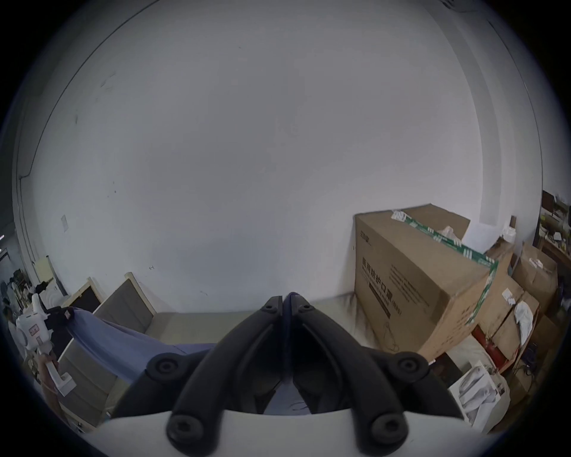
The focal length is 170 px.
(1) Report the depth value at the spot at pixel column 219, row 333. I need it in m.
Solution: roughly 0.812 meters
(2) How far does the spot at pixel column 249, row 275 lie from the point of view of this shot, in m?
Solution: roughly 0.897 meters
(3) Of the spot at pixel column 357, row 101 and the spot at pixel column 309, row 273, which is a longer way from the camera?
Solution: the spot at pixel column 309, row 273
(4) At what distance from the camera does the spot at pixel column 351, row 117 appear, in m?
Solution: roughly 0.631 meters
